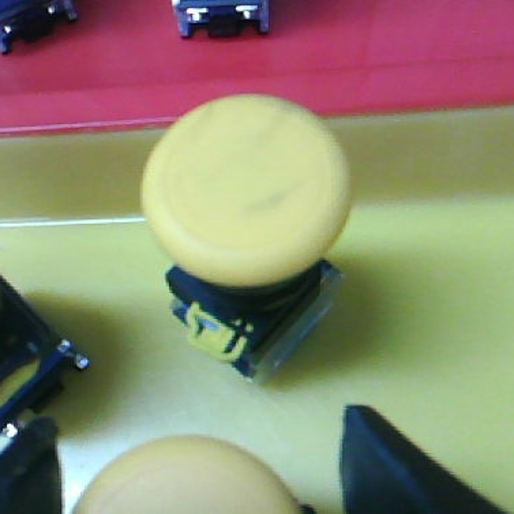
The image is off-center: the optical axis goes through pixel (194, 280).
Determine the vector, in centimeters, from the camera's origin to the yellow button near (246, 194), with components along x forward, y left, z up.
(11.9, -0.9, 1.5)
